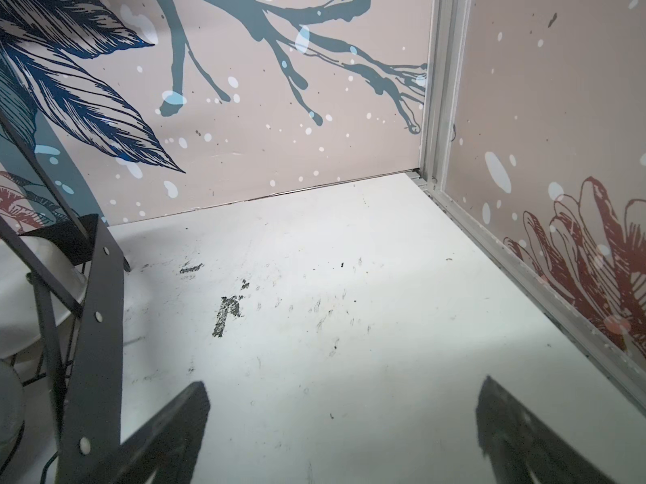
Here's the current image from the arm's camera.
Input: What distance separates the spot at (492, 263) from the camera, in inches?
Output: I'd say 11.1 in.
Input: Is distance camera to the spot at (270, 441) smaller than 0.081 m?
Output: no
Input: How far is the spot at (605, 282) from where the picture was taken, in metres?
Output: It's roughly 0.241 m from the lens.
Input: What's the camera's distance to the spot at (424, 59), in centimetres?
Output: Roughly 41.4 cm.
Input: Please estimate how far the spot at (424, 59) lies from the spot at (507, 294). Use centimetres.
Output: Somewhere around 35.7 cm.
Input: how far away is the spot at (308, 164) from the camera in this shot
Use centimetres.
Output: I'd say 48.3 cm.
